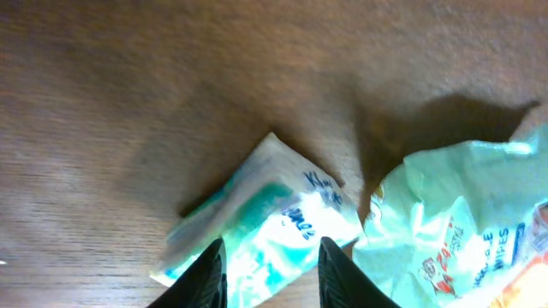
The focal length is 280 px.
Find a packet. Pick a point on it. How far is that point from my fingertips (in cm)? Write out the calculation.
Where the fingertips would meet: pixel (271, 253), depth ~ 9.5 cm
Packet: pixel (280, 206), depth ~ 8.9 cm
Forward = object depth - fingertip depth = 8.9 - 9.5 = -0.6 cm
Right of the fingertips ~ 0.3 cm
Down from the fingertips ~ -1.7 cm
Distance = sqrt(forward**2 + right**2 + down**2) = sqrt((-0.6)**2 + 0.3**2 + (-1.7)**2) = 1.8 cm
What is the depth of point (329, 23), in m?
0.09
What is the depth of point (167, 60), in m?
0.10
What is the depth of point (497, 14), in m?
0.09
